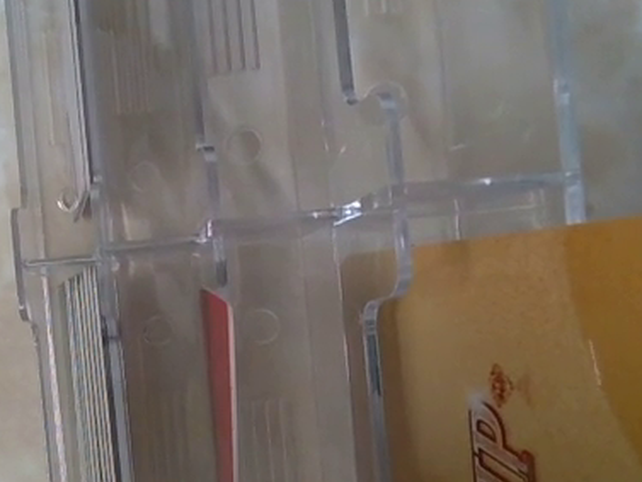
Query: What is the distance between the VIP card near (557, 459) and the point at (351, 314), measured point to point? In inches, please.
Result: 3.7 in
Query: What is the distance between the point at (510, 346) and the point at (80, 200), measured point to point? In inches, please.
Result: 5.0 in
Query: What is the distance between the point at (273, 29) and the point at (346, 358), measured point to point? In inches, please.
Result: 3.6 in
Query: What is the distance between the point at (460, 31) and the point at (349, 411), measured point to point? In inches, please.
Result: 4.2 in
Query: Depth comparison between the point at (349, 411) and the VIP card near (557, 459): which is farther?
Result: the point at (349, 411)
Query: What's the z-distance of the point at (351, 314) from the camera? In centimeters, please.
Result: 17.8 cm
